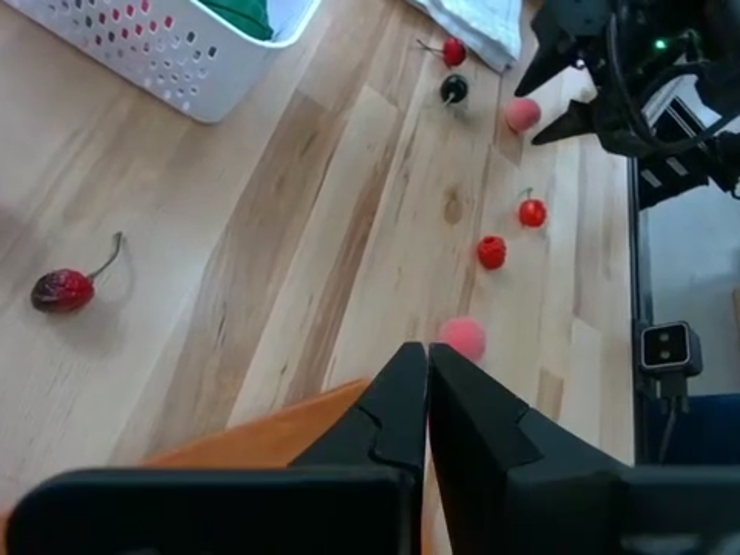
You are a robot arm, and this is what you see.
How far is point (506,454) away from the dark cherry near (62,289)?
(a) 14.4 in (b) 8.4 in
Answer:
(b) 8.4 in
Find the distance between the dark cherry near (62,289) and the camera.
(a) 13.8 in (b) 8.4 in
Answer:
(b) 8.4 in
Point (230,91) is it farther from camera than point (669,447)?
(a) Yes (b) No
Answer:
(b) No
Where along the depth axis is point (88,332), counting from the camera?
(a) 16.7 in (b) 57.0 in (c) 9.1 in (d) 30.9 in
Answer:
(c) 9.1 in
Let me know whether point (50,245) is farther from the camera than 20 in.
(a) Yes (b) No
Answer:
(b) No
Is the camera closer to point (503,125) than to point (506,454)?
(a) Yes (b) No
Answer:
(b) No
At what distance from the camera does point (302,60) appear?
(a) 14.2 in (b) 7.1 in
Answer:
(a) 14.2 in
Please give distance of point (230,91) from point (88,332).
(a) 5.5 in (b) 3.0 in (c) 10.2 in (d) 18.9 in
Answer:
(a) 5.5 in
